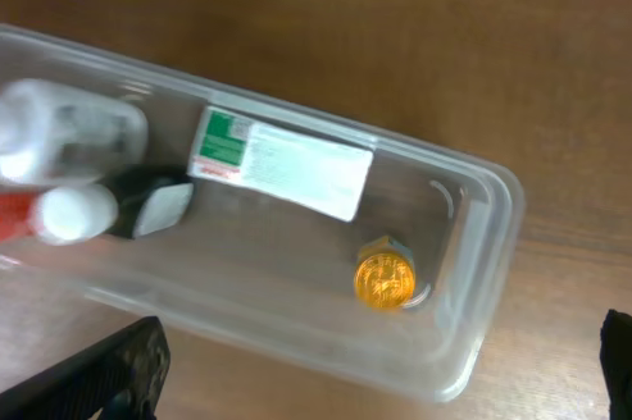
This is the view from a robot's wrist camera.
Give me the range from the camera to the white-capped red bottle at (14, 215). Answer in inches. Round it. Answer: 9 in
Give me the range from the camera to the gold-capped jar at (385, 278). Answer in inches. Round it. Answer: 11 in
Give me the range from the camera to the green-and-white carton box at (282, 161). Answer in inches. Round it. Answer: 11 in
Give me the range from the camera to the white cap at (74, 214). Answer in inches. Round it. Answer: 8 in
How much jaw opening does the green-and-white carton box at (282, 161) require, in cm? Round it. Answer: 5 cm
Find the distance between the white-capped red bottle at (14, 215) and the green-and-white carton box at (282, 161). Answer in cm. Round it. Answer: 16 cm
